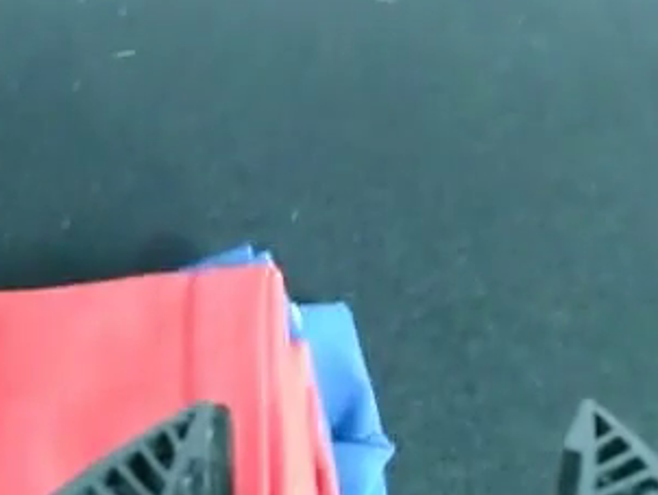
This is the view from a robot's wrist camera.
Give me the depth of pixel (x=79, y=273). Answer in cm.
28.8 centimetres
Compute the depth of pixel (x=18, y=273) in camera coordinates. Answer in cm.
28.2 centimetres
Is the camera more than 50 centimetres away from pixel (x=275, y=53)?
no
